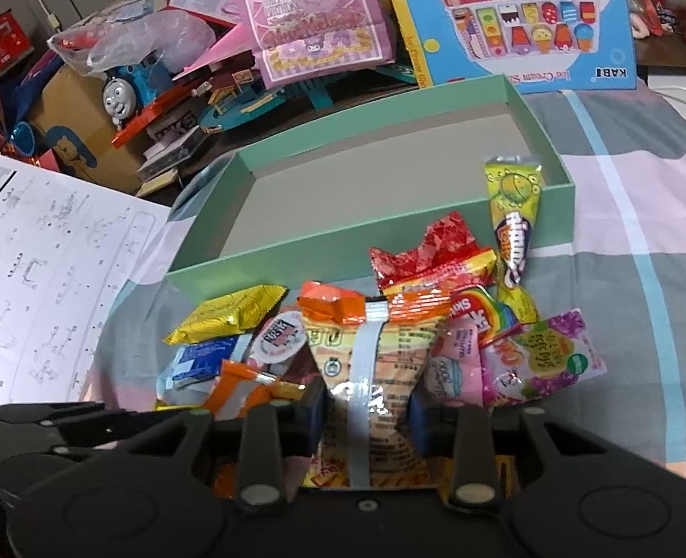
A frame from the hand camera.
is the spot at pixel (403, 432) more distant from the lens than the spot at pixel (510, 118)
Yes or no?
no

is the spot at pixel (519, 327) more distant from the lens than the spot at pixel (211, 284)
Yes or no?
no

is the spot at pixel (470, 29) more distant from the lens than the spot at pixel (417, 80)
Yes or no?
no

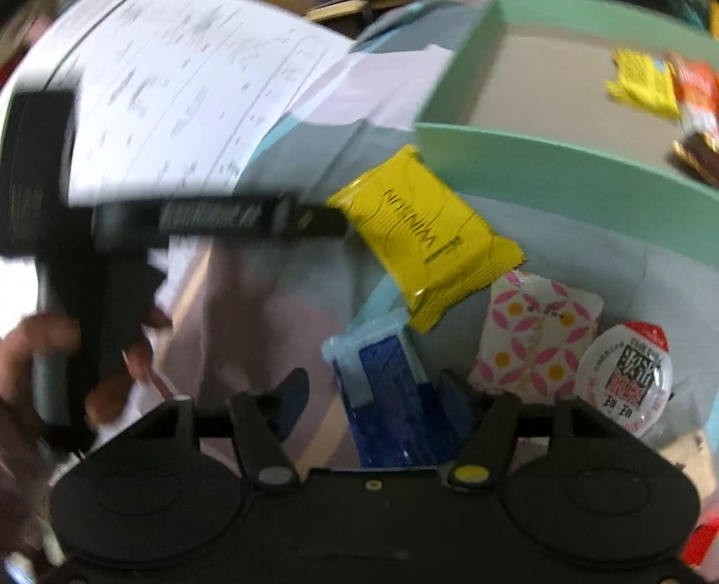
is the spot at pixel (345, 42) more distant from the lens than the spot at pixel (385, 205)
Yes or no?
yes

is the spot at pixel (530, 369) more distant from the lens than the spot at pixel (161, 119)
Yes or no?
no

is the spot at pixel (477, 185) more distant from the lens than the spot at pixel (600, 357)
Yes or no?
yes

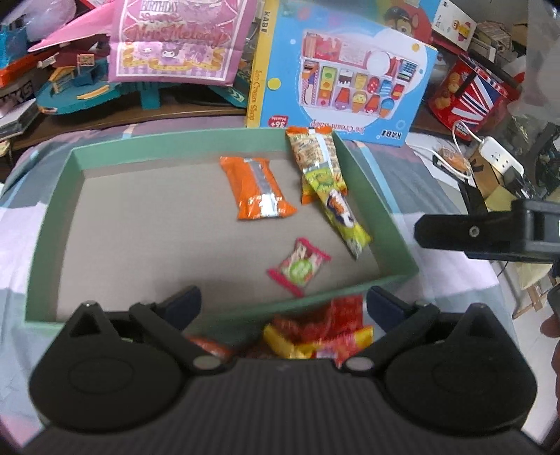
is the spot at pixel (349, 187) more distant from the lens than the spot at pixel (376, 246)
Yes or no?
yes

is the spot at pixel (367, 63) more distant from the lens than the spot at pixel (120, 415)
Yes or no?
yes

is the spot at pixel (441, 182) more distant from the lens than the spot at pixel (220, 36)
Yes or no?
yes

